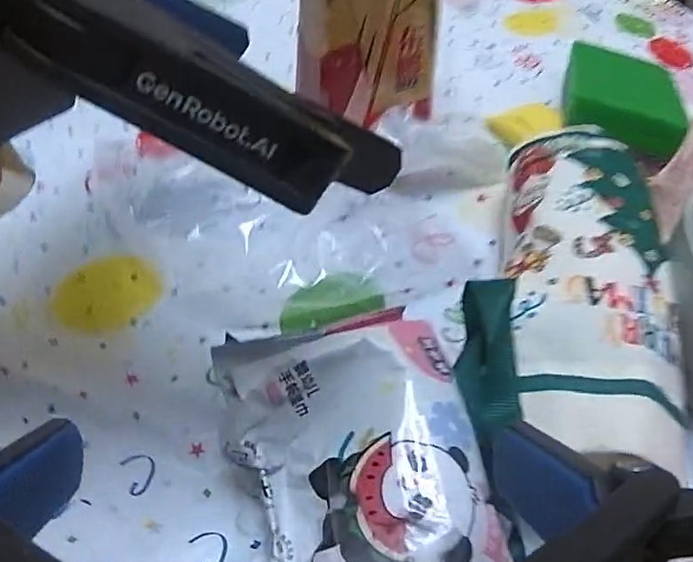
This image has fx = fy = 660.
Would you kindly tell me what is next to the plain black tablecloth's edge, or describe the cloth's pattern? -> The table covering is not plain black; it is white with colourful spots, stars and squiggles.
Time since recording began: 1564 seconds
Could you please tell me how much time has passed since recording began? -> 1564 seconds have passed since recording began.
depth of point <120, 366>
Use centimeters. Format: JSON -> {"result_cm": 26.1}
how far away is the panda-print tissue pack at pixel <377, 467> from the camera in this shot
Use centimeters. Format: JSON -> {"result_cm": 19.2}
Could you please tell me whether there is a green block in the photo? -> Yes, there is.
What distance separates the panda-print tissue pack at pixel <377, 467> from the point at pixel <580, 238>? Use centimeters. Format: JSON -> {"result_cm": 12.1}
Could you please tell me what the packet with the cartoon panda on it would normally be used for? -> It looks like a pack of wipes, which are normally used for cleaning hands.
